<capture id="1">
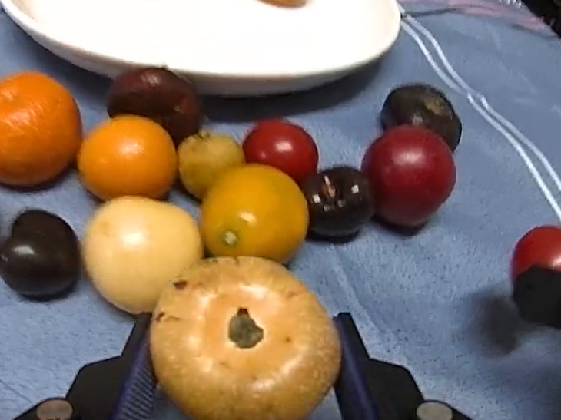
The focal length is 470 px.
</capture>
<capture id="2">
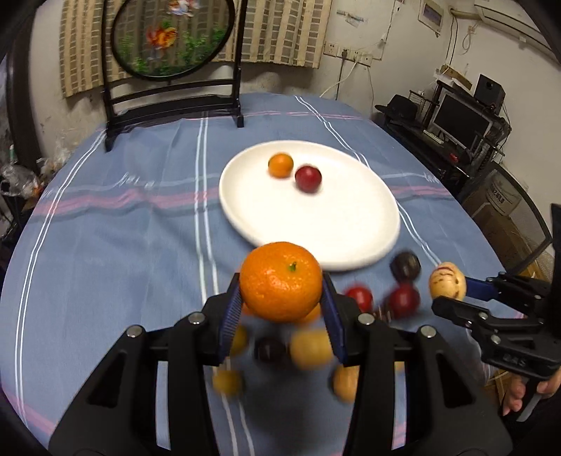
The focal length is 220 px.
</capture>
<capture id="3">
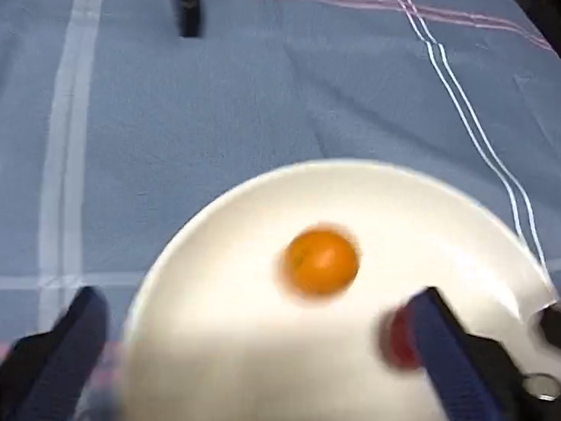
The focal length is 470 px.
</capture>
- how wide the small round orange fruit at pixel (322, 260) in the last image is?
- 3.9 cm
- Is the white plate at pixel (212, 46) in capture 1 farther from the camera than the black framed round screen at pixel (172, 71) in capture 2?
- No
